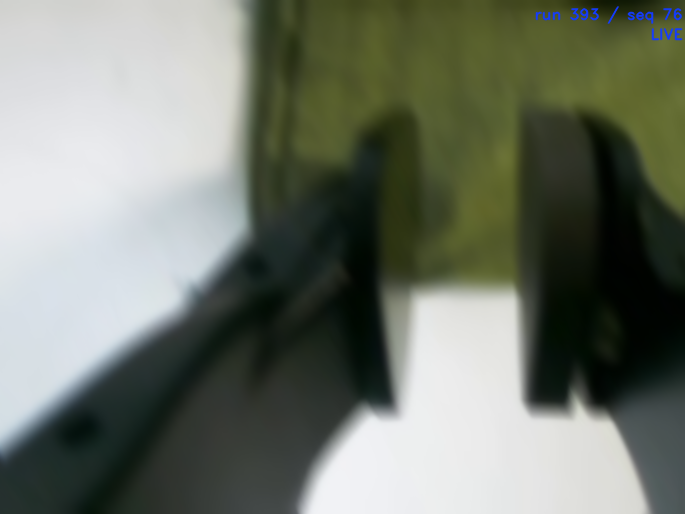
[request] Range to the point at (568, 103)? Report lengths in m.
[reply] 0.130 m
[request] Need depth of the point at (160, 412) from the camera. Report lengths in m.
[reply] 0.067 m
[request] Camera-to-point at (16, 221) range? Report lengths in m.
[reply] 0.130 m
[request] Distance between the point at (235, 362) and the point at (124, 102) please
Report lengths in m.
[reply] 0.072 m
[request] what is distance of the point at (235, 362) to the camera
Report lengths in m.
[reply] 0.075 m
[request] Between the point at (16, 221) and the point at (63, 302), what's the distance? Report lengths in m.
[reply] 0.016 m
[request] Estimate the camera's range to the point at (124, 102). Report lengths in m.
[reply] 0.130 m
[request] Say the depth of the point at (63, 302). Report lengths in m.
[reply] 0.131 m
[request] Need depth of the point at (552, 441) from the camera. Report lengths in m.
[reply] 0.143 m
